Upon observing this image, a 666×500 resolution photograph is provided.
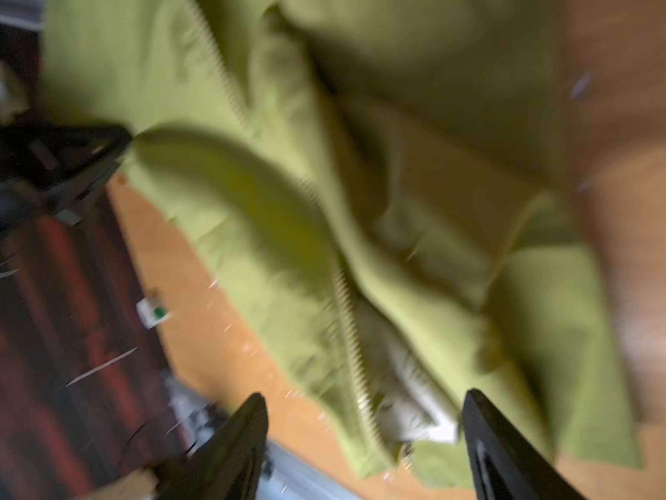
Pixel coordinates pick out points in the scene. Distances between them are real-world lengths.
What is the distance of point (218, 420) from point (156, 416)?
0.291m

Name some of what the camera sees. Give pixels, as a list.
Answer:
- zipper (350, 329)

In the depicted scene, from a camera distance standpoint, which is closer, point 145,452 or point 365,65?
point 365,65

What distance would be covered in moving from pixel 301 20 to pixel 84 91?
23.9cm

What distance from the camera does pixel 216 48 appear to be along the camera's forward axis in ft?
0.591

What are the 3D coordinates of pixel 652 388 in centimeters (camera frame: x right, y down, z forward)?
(17.4, 7.1, 13.6)

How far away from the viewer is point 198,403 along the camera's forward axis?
2.122 feet

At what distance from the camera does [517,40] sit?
0.122 m

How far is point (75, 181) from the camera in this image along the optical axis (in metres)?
0.276

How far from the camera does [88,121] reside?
28.6cm

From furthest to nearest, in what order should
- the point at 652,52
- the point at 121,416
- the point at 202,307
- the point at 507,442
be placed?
the point at 121,416
the point at 202,307
the point at 652,52
the point at 507,442

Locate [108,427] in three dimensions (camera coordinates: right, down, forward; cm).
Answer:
(-49.6, 36.9, 68.2)

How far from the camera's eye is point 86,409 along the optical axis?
2.147 ft

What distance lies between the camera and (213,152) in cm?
23.4

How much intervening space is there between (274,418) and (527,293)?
41.3 centimetres

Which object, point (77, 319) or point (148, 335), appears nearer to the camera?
point (77, 319)

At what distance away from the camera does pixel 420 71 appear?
5.56 inches

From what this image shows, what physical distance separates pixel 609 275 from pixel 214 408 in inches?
25.96
